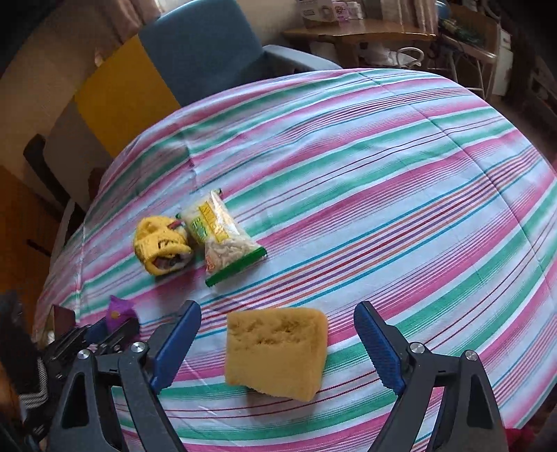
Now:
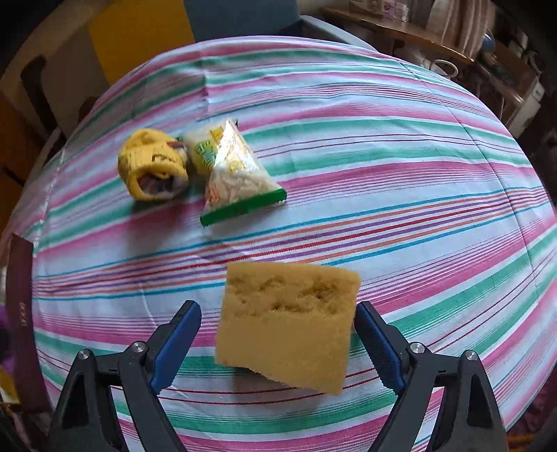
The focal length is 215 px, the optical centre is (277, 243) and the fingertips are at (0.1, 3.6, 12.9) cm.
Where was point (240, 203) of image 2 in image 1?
[231, 265]
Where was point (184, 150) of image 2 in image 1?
[183, 226]
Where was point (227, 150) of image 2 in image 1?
[214, 223]
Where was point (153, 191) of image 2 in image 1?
[166, 266]
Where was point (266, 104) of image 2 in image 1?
[243, 165]
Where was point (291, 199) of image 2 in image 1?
[271, 252]
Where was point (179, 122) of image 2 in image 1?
[176, 196]
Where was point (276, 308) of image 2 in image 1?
[259, 342]
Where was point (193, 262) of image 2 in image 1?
[207, 315]
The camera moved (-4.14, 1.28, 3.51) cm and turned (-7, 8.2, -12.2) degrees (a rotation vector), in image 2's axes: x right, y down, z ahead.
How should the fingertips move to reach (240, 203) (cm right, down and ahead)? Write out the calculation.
Same point in image 1: (231, 265)
Lens distortion: small
With the camera's turn undone = (231, 265) rotated by (7, -8.2, 12.2) degrees = (197, 225)
Disparity in x = 197 − 240 = -43 px
Pixels from centre = 197 − 277 = -80 px
Depth = (focal length × move right − pixels from centre × move ahead) ÷ disparity = (215 × (-4.14) − (-80) × 3.51) ÷ (-43) = (-890.1 − (-280.8)) ÷ (-43) = -609.3 ÷ (-43) = 14.2 cm
Right of the camera = (x − centre x) × depth ÷ focal length = (240 − 277) × 14.2 ÷ 215 = -2.4 cm
Down from the camera = (y − centre y) × depth ÷ focal length = (203 − 243) × 14.2 ÷ 215 = -2.6 cm
From the fingertips = (right, down, depth) − fingertips = (-2.4, -2.6, 14.2) − (0.1, 3.6, 12.9) = (-2.5, -6.2, 1.3) cm
Between the fingers? no
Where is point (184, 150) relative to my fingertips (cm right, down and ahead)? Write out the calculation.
Same point in image 1: (183, 226)
Lens distortion: too large to triangulate
Depth by eye ≈ 15.8 cm
Right of the camera ≈ -7.9 cm
Down from the camera ≈ -8.0 cm
From the fingertips = (right, down, depth) − fingertips = (-7.9, -8.0, 15.8) − (0.1, 3.6, 12.9) = (-8.0, -11.6, 2.9) cm
Between the fingers? no
